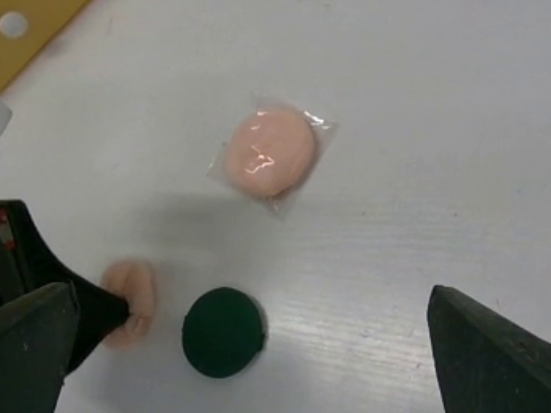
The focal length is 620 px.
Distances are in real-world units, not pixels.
[INFO] the spot at [335, 341]–the spot at [67, 54] distance: 13 in
[INFO] the green disc range from camera: 14 in
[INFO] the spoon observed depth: spoon not found
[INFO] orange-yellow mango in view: no
[INFO] depth to the spot at [245, 137]: 16 in
